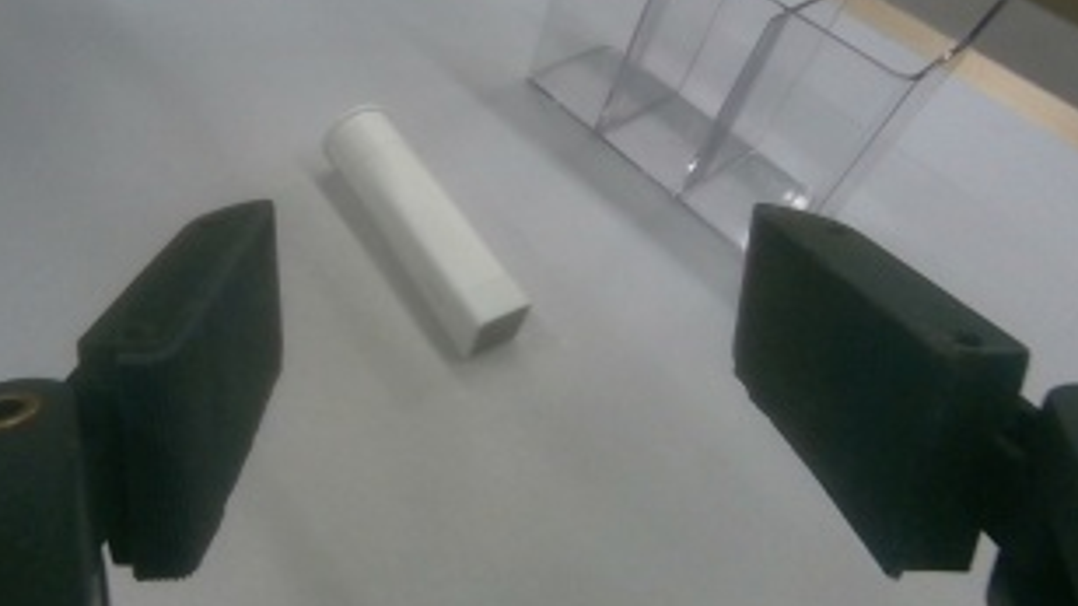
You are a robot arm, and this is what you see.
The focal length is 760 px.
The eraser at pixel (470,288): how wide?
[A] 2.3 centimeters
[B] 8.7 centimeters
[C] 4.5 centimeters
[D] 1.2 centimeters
[A] 2.3 centimeters

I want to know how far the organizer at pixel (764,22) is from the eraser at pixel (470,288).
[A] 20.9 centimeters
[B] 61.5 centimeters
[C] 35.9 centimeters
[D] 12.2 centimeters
[D] 12.2 centimeters

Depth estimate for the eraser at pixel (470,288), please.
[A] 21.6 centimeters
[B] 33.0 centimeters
[A] 21.6 centimeters

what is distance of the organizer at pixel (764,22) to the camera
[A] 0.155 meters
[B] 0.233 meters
[B] 0.233 meters

